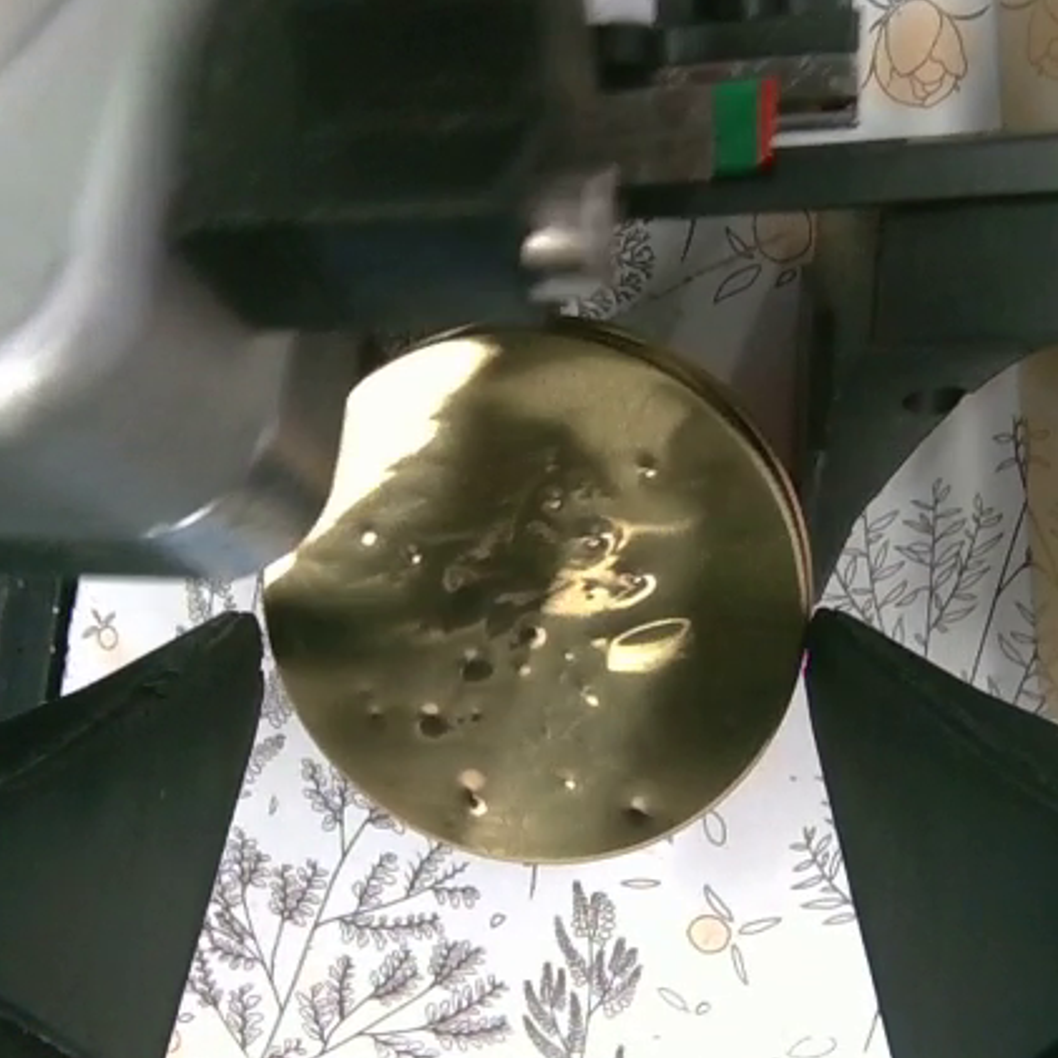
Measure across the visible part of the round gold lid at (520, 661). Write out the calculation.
Real size ≈ 8.1 cm
Edges: (443, 838), (657, 353)
Apparent size = √((657 - 443)² + (838 - 353)²) = 530 px
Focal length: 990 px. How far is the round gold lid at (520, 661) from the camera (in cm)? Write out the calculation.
Depth = focal length × real size / apparent size = 990 × 8.1 / 530 = 15.1 cm
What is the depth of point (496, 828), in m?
0.152
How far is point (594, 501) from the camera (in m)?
0.139
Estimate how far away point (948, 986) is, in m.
0.097
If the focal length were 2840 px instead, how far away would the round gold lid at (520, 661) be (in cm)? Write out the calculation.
Depth = focal length × real size / apparent size = 2840 × 8.1 / 530 = 43.4 cm
